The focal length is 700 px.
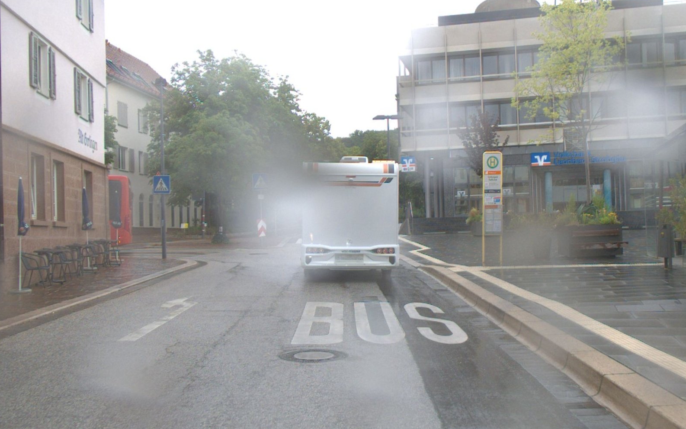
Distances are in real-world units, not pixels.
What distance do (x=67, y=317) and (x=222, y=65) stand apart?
41358mm

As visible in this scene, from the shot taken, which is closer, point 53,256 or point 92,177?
point 53,256

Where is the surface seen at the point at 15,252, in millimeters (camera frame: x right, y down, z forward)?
(-6835, 762, 14933)

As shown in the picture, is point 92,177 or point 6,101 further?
point 92,177

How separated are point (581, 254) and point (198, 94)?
109 feet

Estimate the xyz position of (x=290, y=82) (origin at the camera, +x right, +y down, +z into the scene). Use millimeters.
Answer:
(-4425, -10589, 59104)

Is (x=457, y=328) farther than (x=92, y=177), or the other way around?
(x=92, y=177)

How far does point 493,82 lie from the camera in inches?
1976

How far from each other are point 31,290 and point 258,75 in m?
44.1

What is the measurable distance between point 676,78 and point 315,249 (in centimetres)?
4066

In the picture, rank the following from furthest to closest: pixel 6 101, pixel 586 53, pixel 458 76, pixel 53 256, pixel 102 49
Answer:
pixel 458 76, pixel 102 49, pixel 586 53, pixel 53 256, pixel 6 101

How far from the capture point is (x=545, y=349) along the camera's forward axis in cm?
786

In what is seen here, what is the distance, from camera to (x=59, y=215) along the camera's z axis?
1841 centimetres

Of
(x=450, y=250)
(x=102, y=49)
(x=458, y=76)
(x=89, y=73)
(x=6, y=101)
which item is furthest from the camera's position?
(x=458, y=76)

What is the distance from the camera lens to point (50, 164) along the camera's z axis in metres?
17.3

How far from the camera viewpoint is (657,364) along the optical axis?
622 centimetres

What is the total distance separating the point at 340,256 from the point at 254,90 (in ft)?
125

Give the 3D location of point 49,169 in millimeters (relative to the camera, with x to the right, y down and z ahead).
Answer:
(-7095, -1036, 17301)

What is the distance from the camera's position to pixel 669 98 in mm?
52073

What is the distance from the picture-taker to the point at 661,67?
158 feet

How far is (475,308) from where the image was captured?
1175 cm

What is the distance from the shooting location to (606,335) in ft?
25.0

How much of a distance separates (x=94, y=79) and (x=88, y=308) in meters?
11.8
